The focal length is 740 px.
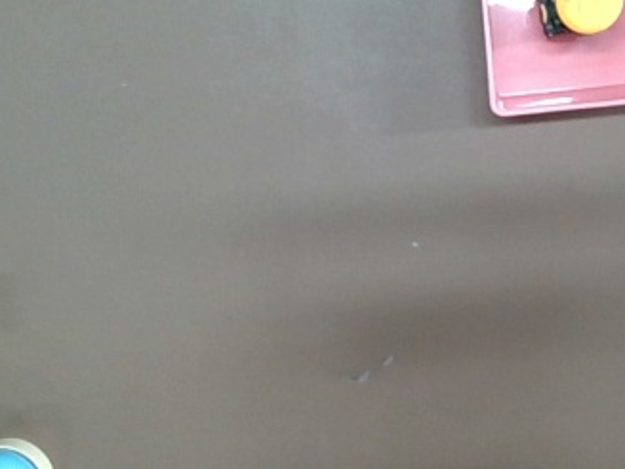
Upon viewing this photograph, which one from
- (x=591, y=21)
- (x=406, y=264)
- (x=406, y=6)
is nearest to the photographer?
(x=591, y=21)

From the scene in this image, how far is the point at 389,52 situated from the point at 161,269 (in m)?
0.232

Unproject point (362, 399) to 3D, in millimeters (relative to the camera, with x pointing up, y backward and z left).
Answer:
(-126, -563, -39)

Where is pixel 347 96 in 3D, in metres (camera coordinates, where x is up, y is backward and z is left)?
(0.097, -0.520, -0.026)

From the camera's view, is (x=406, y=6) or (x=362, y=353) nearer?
(x=406, y=6)

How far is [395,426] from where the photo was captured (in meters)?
0.563

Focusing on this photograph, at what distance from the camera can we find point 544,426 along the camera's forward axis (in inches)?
21.46

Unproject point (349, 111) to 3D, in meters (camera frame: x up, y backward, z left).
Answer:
(0.087, -0.522, -0.027)

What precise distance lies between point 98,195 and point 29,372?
155 millimetres

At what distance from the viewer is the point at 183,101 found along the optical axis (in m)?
0.539

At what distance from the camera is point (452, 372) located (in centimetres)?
54.8

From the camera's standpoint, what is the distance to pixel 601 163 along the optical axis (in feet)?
1.644

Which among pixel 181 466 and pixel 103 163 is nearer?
pixel 103 163

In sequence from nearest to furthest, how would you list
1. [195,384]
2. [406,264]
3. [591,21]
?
[591,21] → [406,264] → [195,384]

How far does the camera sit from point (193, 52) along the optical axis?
20.89 inches

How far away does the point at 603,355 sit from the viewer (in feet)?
1.731

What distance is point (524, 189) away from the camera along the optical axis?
0.513 m

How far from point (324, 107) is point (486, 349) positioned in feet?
0.702

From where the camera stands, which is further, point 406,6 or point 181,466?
point 181,466

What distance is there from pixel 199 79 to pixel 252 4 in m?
0.064

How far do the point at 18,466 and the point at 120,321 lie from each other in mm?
139

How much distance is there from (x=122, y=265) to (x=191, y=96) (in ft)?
0.453

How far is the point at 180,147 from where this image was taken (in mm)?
546
